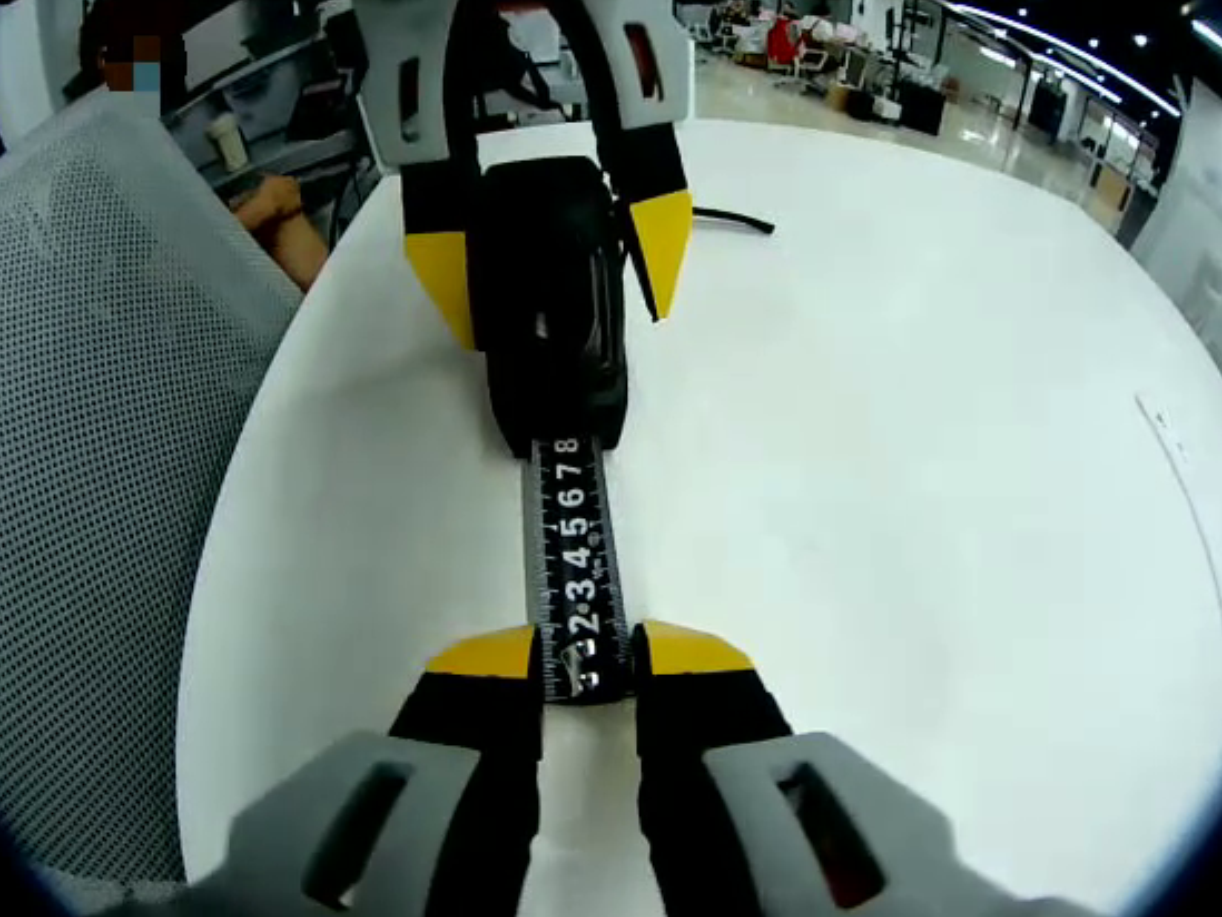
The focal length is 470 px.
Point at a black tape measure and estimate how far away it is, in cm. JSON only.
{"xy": [577, 613], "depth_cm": 12.0}
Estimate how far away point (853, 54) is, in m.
2.90
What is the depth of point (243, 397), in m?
0.20
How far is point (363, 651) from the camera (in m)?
0.12
